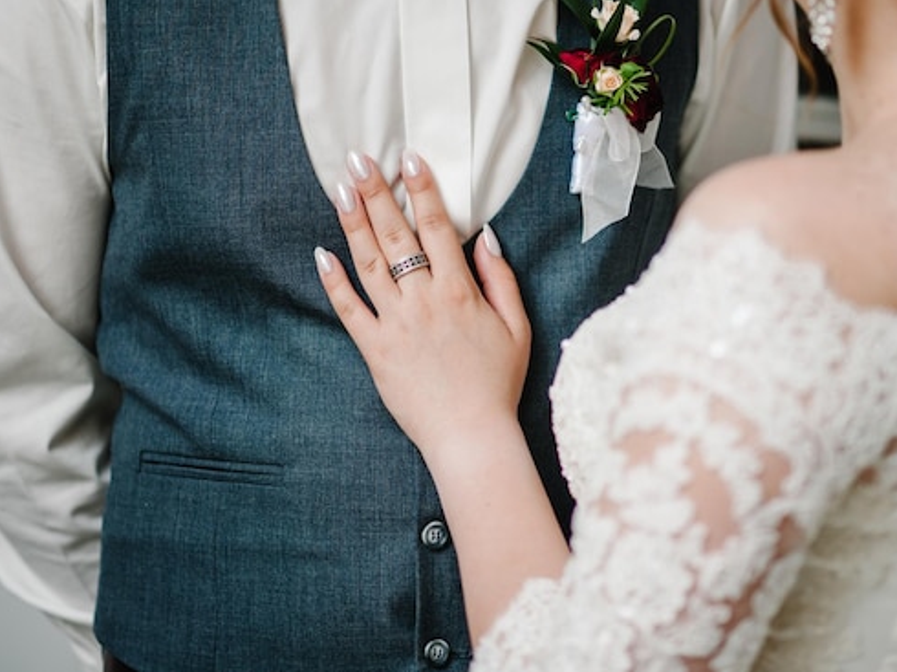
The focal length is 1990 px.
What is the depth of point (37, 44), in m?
1.079
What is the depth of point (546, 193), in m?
1.079
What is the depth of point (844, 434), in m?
0.851
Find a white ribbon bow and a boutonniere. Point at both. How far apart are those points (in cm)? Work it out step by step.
White ribbon bow: at (612, 163), depth ~ 107.5 cm
Boutonniere: at (614, 85), depth ~ 107.5 cm
Offset in the image plane ~ 4.3 cm
Depth offset = 107.5 - 107.5 = 0.0 cm
Total distance = sqrt(offset in the image plane**2 + depth offset**2) = sqrt(4.3**2 + 0.0**2) = 4.3 cm
